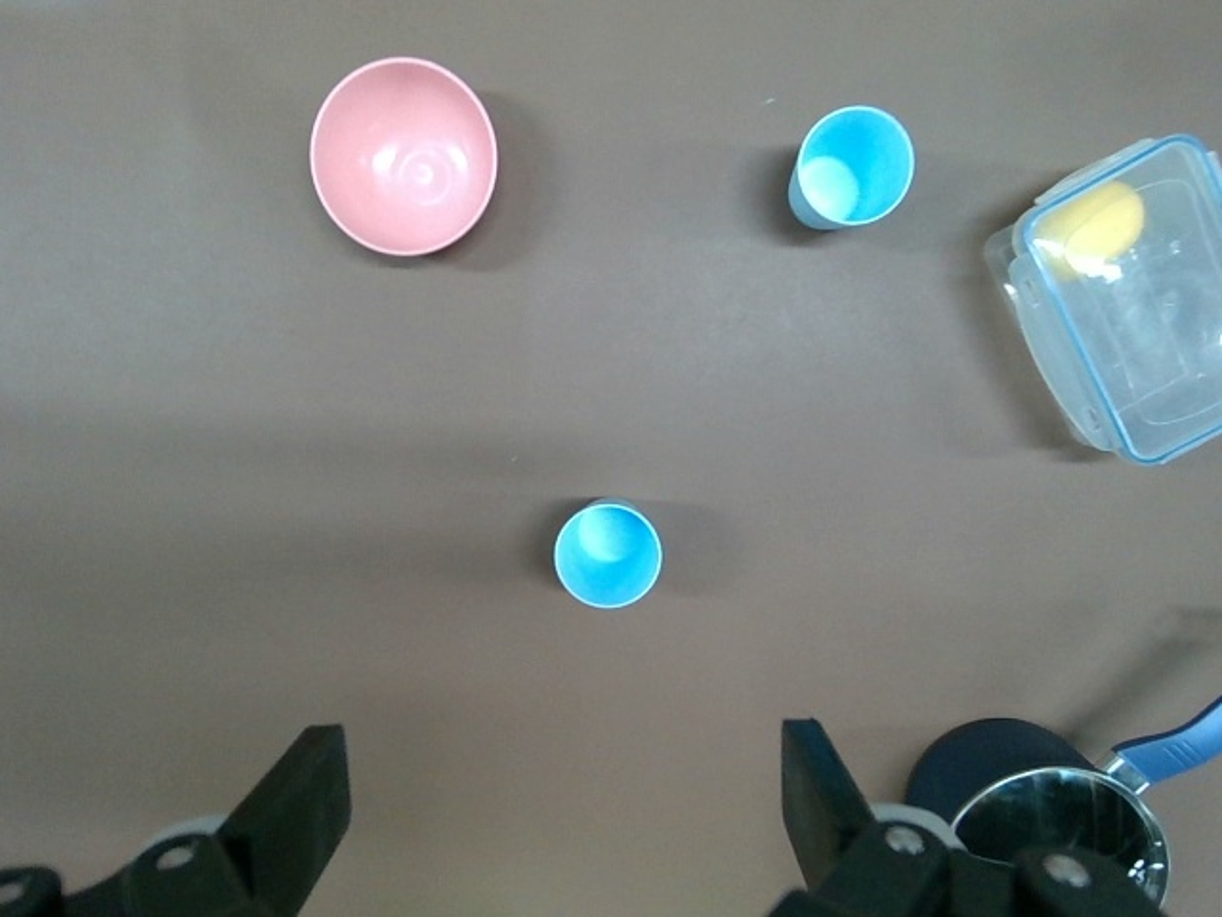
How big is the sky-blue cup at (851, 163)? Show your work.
Physical size ≈ 8.6 cm
Edge pixels: (851, 107), (851, 226)
Size in the image = 226 - 107 = 119 px
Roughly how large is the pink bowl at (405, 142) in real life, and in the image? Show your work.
Physical size ≈ 13.9 cm
Edge pixels: (404, 58), (404, 255)
Size in the image = 255 - 58 = 197 px
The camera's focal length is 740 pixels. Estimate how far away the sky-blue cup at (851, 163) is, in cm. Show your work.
Depth = focal length · physical size / size in the image = 740 · 8.6 / 119 = 53.5 cm
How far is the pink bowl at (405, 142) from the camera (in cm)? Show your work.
Depth = focal length · physical size / size in the image = 740 · 13.9 / 197 = 52.2 cm
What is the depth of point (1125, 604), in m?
0.614
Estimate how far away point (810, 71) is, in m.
0.562
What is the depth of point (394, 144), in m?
0.567
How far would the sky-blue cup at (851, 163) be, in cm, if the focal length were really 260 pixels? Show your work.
Depth = focal length · physical size / size in the image = 260 · 8.6 / 119 = 18.8 cm
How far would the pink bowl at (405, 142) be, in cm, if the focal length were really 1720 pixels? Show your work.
Depth = focal length · physical size / size in the image = 1720 · 13.9 / 197 = 121.4 cm
